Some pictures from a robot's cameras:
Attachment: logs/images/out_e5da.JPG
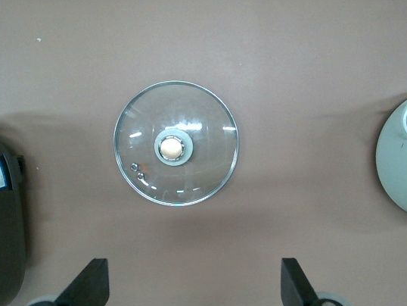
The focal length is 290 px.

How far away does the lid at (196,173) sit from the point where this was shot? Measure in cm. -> 57.3 cm from the camera.
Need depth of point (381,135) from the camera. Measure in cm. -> Somewhere near 51.8 cm.
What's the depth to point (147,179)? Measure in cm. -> Depth: 57.9 cm.
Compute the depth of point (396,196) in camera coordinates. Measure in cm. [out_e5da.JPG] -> Roughly 50.3 cm from the viewpoint.
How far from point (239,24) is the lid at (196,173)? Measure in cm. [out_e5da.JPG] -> Best guess: 29.0 cm.
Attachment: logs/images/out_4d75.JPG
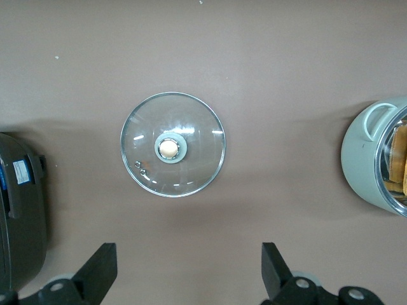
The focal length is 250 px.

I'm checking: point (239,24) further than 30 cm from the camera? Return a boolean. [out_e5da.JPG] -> True
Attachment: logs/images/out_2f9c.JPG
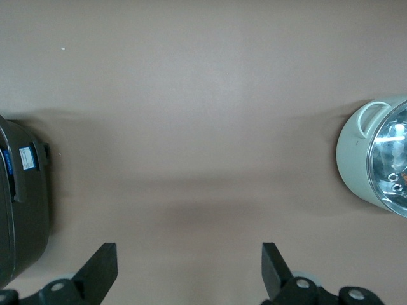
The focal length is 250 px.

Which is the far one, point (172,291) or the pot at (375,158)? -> Point (172,291), I'd say.
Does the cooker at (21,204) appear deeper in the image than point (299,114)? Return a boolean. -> False
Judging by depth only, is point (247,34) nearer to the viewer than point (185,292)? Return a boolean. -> True
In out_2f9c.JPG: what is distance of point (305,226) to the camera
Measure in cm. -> About 60.4 cm.
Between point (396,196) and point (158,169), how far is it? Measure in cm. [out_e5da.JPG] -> About 43.8 cm apart.
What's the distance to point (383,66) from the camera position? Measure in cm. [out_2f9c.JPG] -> Looks like 54.9 cm.
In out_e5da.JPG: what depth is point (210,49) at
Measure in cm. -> It's 54.4 cm away.
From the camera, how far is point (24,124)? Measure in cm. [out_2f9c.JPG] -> Depth: 58.5 cm.
